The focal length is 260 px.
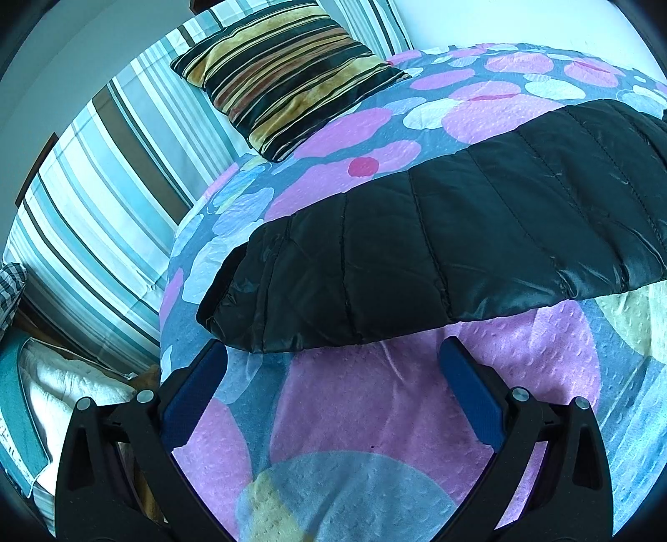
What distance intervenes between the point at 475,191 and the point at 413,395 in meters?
0.112

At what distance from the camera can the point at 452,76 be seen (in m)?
0.348

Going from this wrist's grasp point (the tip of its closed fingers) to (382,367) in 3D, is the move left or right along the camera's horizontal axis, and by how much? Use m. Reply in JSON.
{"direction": "right", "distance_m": 0.021}

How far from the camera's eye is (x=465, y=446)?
0.233ft

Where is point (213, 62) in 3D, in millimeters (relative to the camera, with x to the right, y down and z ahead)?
(-248, -422, 355)

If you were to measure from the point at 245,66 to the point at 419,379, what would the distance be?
0.572 meters

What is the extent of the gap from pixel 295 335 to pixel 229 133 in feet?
1.889

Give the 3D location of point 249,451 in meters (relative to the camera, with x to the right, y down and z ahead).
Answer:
(-0.042, 0.090, 0.099)

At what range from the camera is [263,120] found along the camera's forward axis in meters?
0.424

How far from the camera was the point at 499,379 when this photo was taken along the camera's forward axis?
0.071m

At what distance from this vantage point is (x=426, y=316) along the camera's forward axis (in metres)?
0.099

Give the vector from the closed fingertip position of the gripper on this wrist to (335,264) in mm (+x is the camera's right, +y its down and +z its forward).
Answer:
(1, -37, 7)

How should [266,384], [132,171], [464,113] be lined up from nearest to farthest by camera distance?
[266,384]
[464,113]
[132,171]

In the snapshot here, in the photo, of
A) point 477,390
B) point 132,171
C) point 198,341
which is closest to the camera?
point 477,390

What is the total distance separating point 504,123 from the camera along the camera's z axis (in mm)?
183

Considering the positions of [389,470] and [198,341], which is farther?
[198,341]

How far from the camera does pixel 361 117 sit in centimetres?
37.5

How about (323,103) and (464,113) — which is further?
(323,103)

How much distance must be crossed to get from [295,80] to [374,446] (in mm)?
563

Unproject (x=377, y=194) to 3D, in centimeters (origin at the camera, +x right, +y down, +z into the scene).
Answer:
(2.8, -4.9, 16.2)

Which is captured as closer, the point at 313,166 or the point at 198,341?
the point at 198,341

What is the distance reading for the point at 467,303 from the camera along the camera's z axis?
0.305 feet

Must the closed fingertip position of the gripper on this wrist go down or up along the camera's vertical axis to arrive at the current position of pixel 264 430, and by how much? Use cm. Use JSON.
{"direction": "down", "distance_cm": 4.4}

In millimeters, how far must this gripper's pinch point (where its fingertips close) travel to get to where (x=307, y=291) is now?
28

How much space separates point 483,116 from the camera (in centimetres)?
20.7

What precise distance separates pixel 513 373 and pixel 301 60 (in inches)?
23.43

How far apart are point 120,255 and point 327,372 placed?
63.1 cm
